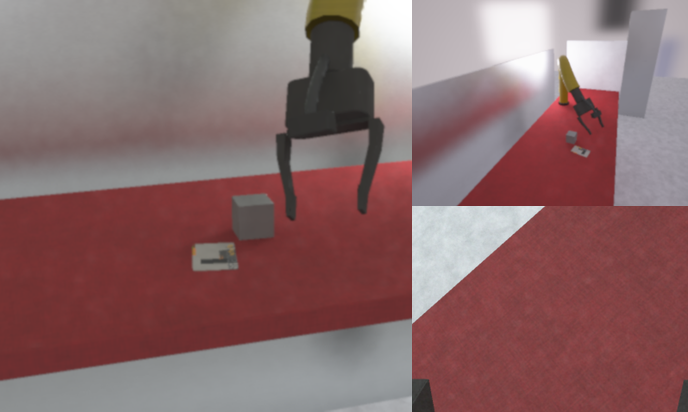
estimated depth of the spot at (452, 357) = 16 cm
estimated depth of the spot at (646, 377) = 14 cm
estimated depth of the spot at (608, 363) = 15 cm
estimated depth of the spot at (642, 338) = 15 cm
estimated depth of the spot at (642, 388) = 14 cm
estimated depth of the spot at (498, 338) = 16 cm
